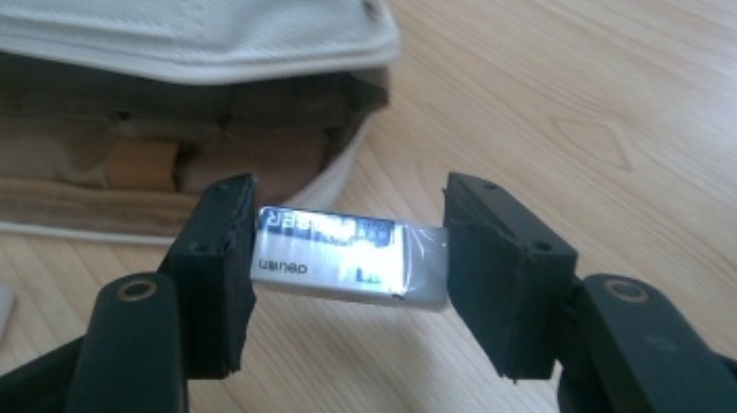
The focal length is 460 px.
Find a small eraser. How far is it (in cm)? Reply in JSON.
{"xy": [328, 255], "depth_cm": 8.8}
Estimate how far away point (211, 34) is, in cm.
10.9
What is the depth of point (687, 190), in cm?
15.8
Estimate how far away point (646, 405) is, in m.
0.047
